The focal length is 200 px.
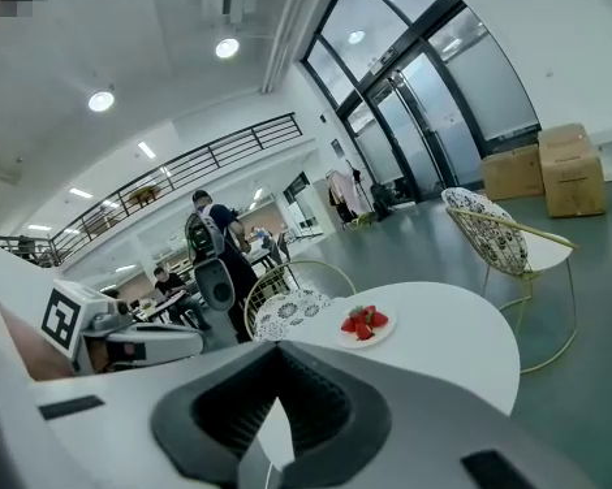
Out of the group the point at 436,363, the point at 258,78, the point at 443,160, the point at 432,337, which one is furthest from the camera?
the point at 258,78

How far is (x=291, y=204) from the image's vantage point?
5.422 metres

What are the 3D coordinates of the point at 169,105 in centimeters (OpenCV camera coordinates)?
(-294.4, -318.0, 330.0)

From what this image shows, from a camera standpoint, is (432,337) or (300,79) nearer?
(432,337)

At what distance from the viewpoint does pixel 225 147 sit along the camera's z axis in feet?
13.650

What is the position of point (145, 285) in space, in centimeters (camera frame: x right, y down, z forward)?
(-374.1, 94.3, 367.3)

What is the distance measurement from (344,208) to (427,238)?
234.8cm

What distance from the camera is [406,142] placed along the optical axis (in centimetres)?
315.0

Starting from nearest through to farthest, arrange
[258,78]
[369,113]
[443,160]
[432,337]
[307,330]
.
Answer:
[432,337]
[307,330]
[443,160]
[369,113]
[258,78]

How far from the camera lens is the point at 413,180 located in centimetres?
344.4

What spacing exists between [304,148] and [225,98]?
2.387m

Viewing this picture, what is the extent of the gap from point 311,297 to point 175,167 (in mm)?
4584

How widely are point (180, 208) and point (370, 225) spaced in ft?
12.889

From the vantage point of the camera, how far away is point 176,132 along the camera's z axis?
3.709 m

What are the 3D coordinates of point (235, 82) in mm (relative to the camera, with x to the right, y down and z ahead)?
(-1621, -4006, 3877)

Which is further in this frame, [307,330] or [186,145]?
[186,145]

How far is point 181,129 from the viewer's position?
3751mm

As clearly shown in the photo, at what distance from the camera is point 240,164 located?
3990 millimetres

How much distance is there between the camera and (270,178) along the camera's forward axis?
4.715 meters

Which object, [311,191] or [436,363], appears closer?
[436,363]

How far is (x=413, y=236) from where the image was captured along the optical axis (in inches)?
100.38

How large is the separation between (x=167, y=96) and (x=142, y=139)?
1.188m

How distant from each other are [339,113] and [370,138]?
909mm
